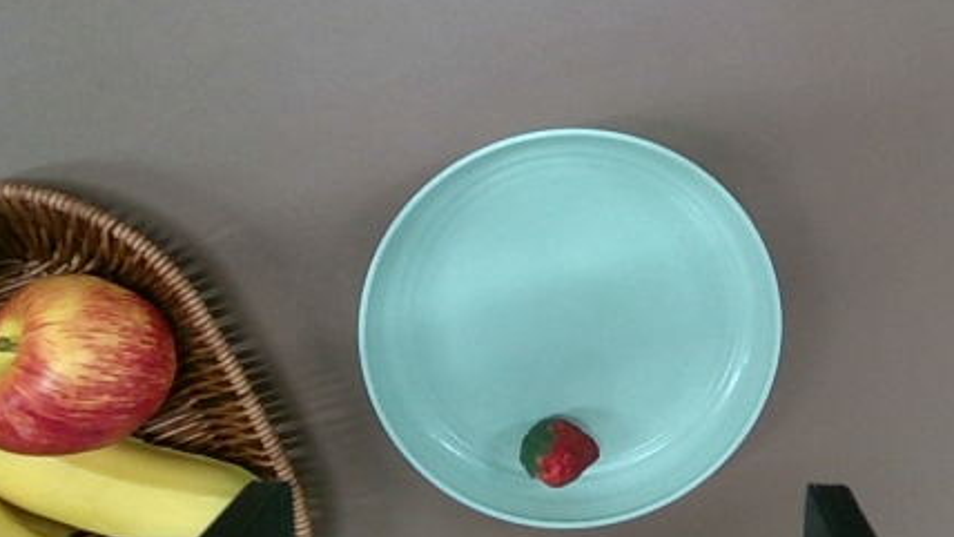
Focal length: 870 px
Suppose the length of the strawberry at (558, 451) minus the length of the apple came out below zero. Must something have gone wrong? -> no
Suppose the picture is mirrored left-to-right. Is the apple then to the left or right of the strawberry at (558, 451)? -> right
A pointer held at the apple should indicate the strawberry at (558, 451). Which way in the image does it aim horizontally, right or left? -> right
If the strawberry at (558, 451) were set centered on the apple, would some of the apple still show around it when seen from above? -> yes
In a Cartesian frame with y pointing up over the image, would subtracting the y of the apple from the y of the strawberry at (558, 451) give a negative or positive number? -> negative
